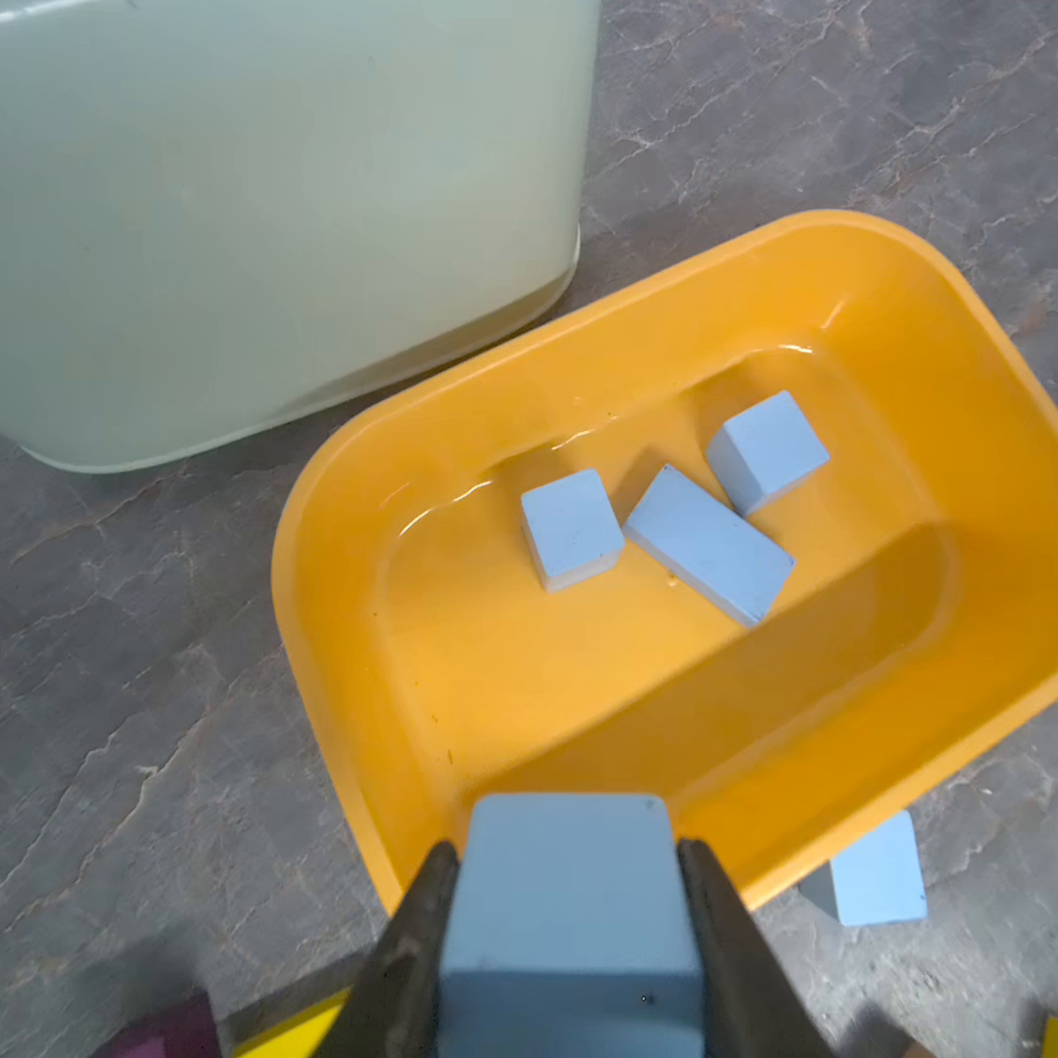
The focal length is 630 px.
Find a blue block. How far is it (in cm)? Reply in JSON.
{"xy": [569, 905], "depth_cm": 8.0}
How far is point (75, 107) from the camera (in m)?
0.120
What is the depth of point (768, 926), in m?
0.223
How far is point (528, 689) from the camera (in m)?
0.234
